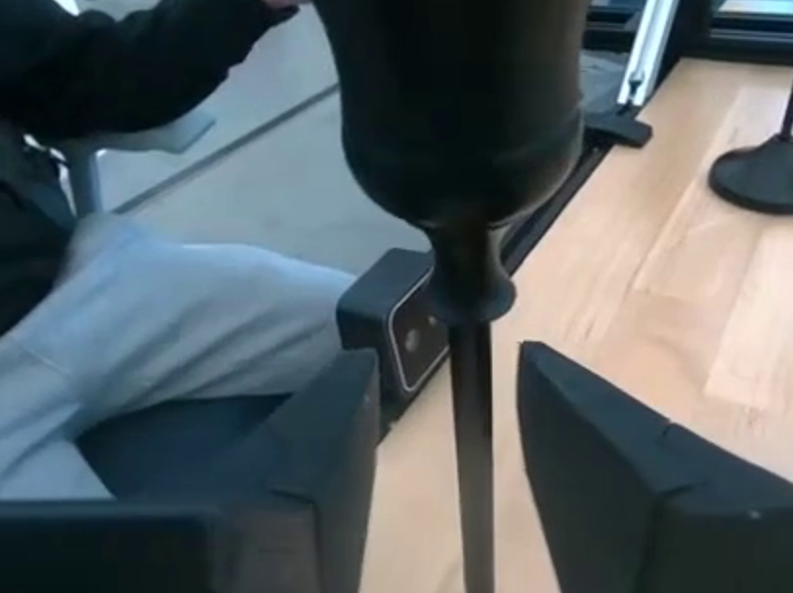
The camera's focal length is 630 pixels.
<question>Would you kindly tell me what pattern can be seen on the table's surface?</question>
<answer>It has a pale wood grain in long, joined strips.</answer>
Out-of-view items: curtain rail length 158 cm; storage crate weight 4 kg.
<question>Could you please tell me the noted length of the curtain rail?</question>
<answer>The curtain rail's noted length is 158 cm.</answer>
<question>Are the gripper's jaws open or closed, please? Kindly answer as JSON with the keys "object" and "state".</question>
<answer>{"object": "gripper jaws", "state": "open"}</answer>
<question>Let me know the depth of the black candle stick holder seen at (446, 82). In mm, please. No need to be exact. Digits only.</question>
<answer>66</answer>
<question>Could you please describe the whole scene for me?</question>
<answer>A black object with a rounded cup-like top and a slim stem stands in the middle of the view, between two dark gripper jaws. A light wooden surface lies to the right, with a round black base near its far edge. On the left, a person in a dark top and light grey trousers is sitting down.</answer>
